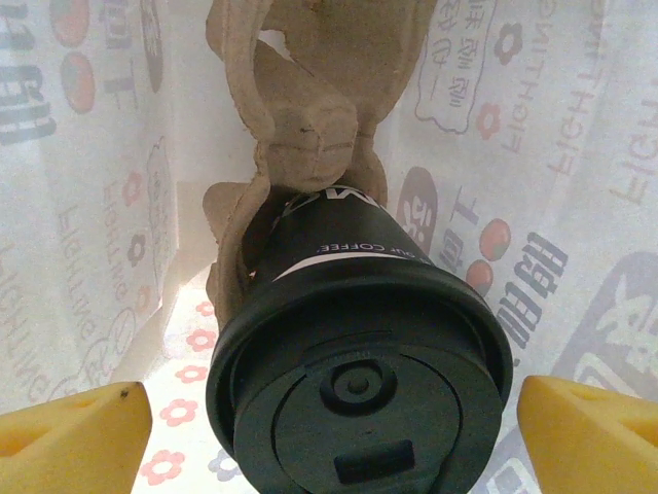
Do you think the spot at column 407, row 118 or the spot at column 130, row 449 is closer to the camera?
The spot at column 130, row 449.
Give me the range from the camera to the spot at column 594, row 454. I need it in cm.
Around 6.9 cm.
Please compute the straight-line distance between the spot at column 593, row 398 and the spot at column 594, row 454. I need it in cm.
Around 1.2 cm.
